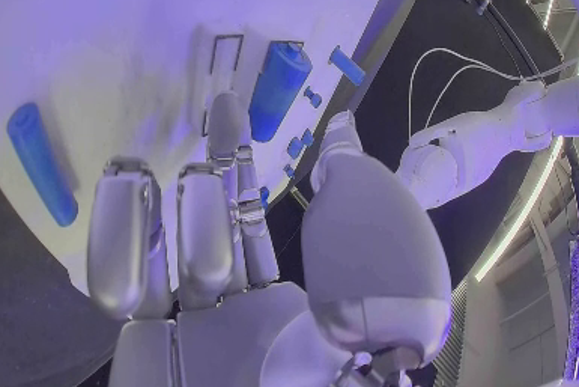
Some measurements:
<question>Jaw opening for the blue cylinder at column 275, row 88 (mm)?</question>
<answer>~30 mm</answer>
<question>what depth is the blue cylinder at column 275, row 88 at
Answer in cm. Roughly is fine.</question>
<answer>~14 cm</answer>
